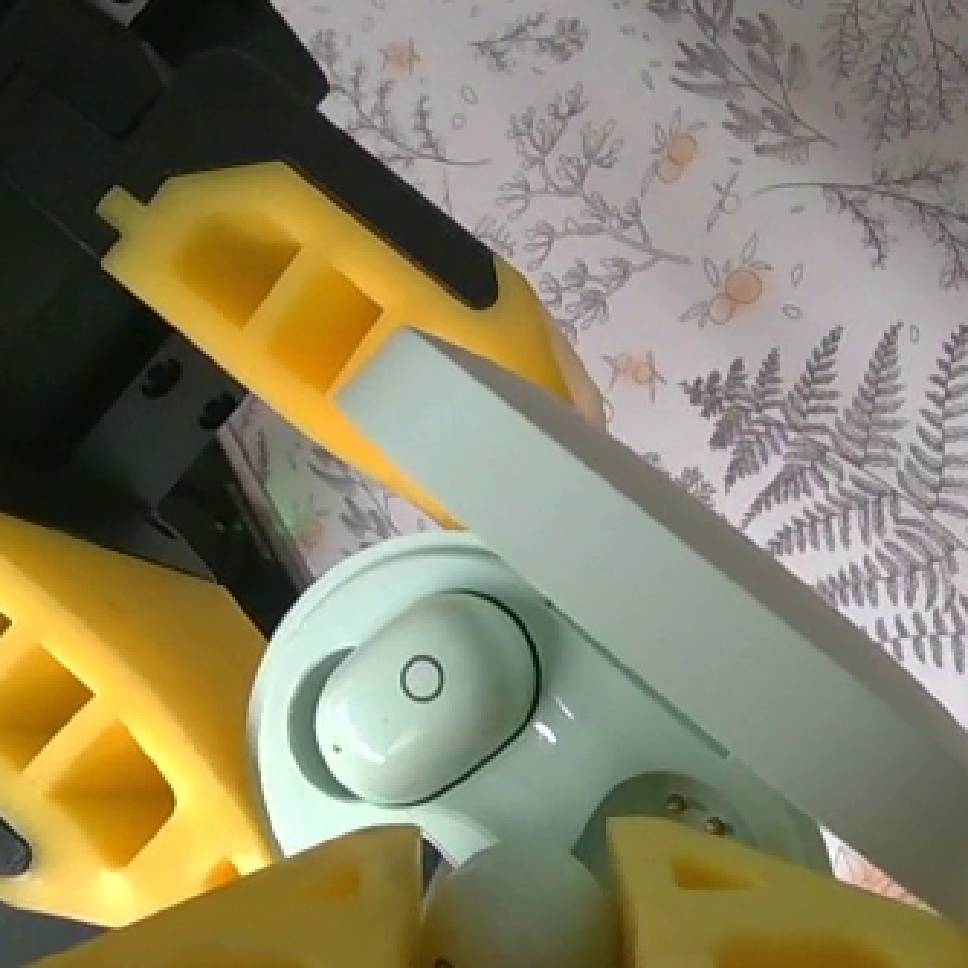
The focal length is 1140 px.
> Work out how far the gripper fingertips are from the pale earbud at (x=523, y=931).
0.5 inches
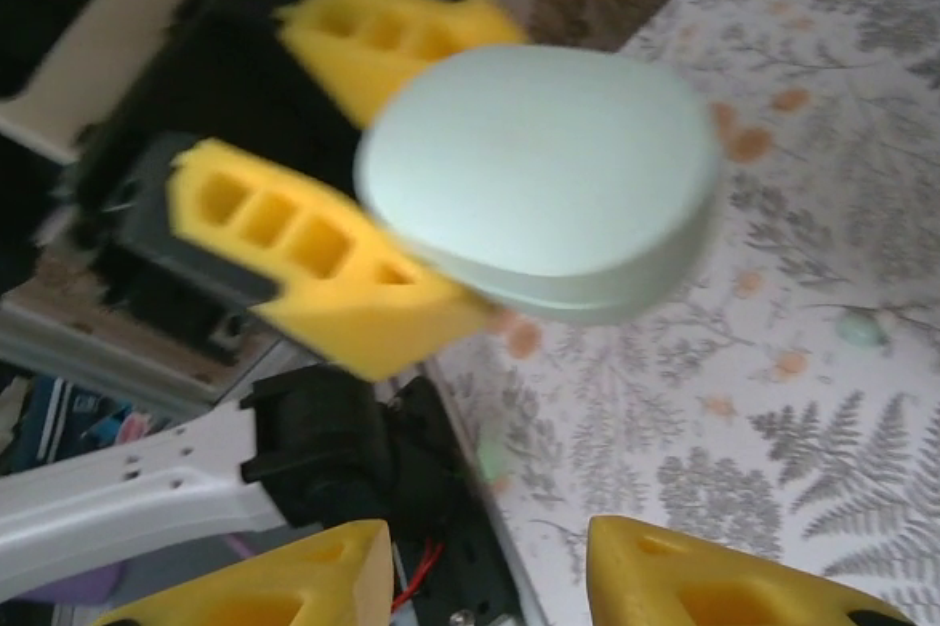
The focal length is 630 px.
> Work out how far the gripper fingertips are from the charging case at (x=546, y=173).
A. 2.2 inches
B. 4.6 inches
A
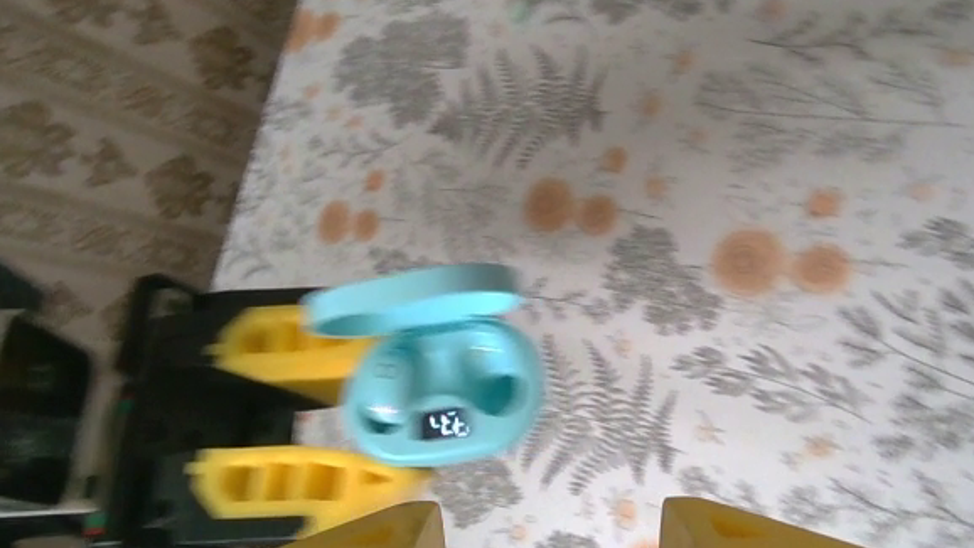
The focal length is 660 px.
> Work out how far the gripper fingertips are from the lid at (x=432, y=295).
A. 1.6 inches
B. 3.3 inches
B
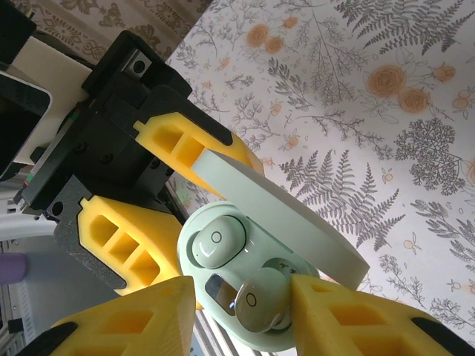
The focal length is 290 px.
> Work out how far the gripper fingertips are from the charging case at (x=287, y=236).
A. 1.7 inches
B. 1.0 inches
B
